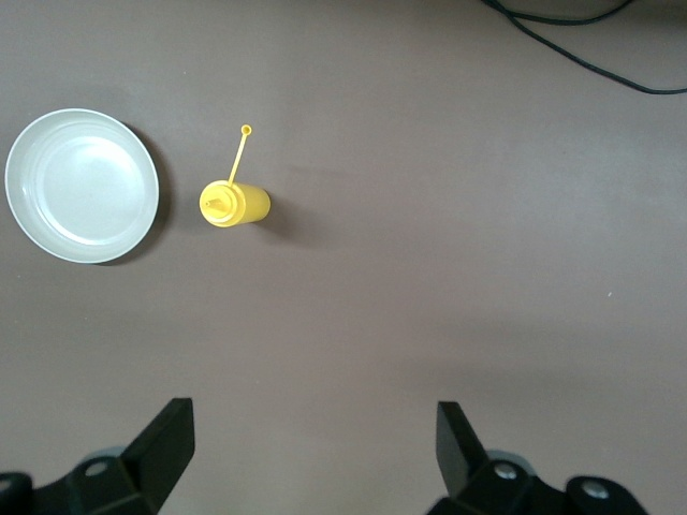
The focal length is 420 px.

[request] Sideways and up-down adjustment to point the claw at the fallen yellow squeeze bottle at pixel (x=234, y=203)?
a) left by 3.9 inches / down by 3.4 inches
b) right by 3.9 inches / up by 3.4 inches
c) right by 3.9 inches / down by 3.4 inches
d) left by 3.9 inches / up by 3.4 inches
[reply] d)
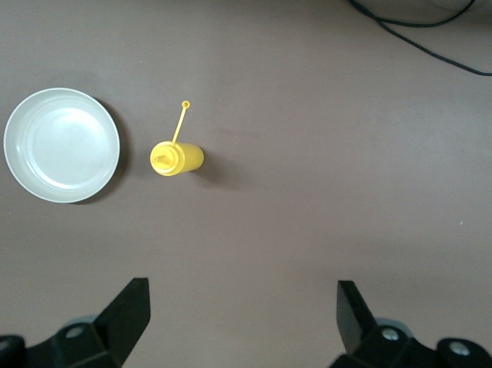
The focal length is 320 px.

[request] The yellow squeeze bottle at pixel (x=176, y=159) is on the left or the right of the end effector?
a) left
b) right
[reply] a)
